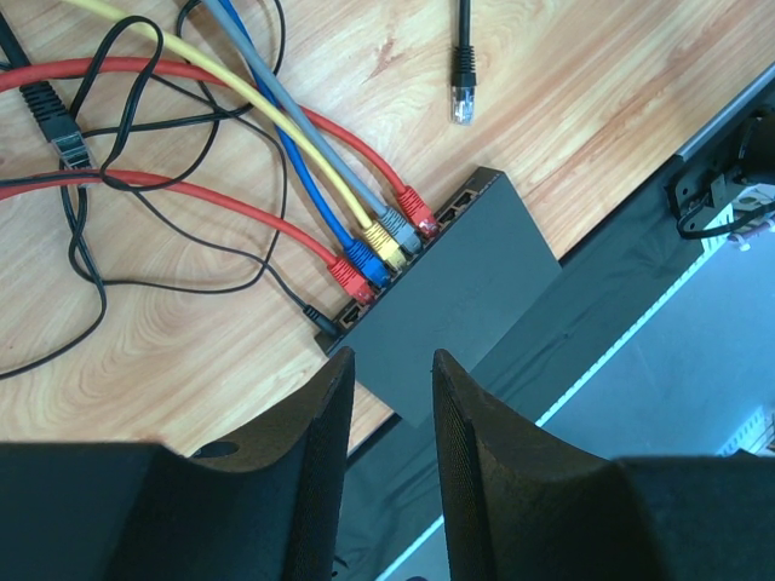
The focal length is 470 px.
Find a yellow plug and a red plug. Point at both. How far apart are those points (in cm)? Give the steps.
Yellow plug: pixel (380, 241), depth ≈ 28.1 cm
Red plug: pixel (343, 271), depth ≈ 28.1 cm
Gap across the image ≈ 2.9 cm
Depth gap = 28.1 - 28.1 = 0.0 cm
Straight-line distance = sqrt(gap across the image^2 + depth gap^2) = sqrt(2.9^2 + 0.0^2) = 2.9 cm
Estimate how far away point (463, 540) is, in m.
0.08
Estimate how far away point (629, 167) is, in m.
0.38
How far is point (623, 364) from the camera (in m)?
0.47
